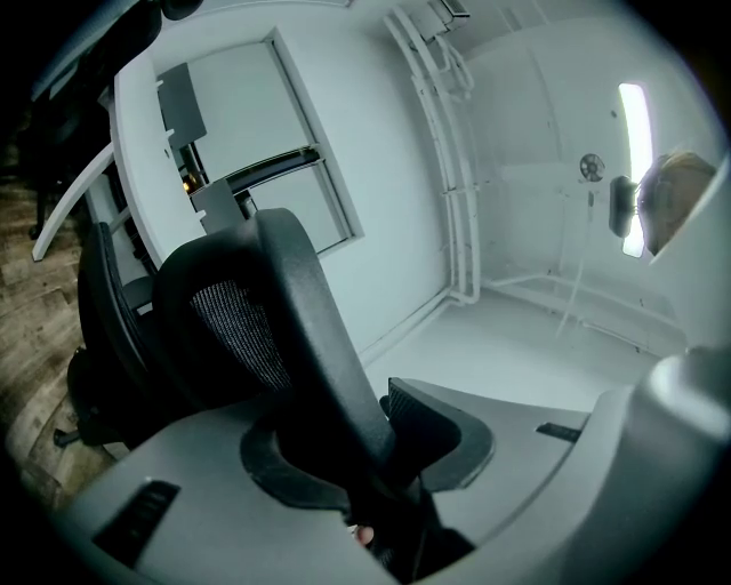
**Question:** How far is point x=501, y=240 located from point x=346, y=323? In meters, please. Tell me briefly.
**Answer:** Just about 2.21 metres.

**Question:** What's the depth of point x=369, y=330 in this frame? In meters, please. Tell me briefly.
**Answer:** Looks like 1.68 metres.

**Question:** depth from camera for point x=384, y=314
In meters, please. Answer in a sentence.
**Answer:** I'd say 1.73 metres.

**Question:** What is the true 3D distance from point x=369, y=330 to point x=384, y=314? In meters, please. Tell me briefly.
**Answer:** About 0.22 metres apart.

